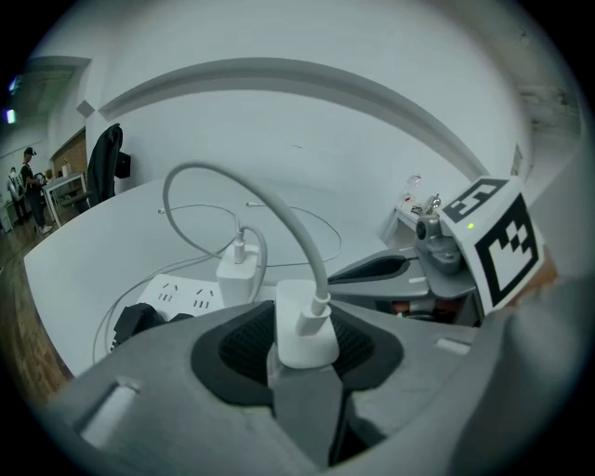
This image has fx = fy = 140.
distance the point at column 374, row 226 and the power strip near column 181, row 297 Roughly 52.6 inches
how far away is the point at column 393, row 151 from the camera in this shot Roughly 32.8 inches
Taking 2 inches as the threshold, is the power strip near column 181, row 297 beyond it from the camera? Yes
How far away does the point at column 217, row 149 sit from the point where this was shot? Roughly 34.1 inches
